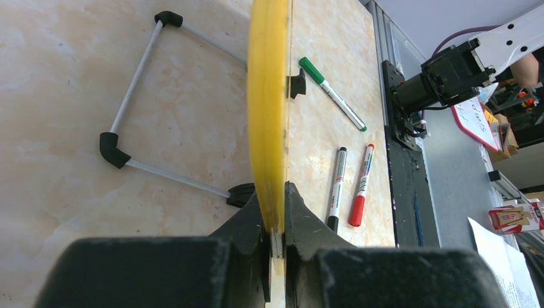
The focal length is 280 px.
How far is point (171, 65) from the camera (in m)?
0.242
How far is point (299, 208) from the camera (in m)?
0.111
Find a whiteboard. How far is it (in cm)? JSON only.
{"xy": [469, 115], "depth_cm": 77.9}
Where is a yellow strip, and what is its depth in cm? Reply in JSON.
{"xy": [267, 57], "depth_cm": 6.4}
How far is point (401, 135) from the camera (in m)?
0.483
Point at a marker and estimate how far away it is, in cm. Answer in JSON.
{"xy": [305, 63], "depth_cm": 36.9}
